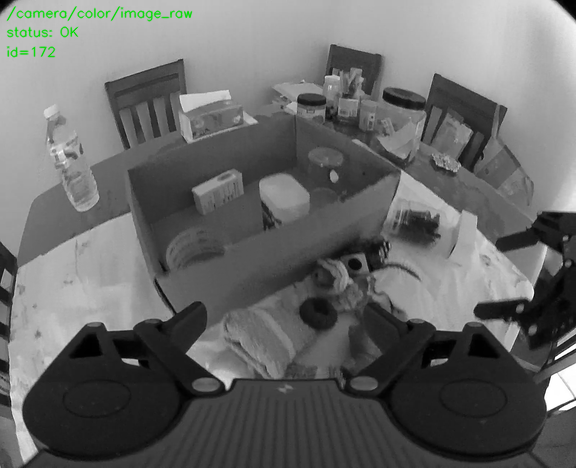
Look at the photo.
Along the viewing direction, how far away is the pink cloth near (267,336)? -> It's roughly 21.0 centimetres from the lens.
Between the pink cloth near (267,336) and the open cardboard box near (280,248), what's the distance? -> Approximately 8.0 centimetres.
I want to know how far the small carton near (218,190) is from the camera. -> Looks like 38.6 centimetres.
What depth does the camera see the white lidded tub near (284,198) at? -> Somewhere near 29.5 centimetres.
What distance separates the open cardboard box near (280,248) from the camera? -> Maybe 24.4 centimetres.
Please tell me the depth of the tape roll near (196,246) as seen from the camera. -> Roughly 32.5 centimetres.
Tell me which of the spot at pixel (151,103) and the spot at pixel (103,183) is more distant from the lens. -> The spot at pixel (151,103) is farther.
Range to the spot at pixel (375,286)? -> I'd say 27.1 centimetres.
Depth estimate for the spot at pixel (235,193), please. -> That's 41.2 centimetres.
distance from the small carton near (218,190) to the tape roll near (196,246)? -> 10.3 centimetres or so.
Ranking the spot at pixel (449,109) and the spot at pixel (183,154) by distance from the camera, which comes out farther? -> The spot at pixel (449,109).
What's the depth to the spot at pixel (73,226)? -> That's 39.1 centimetres.
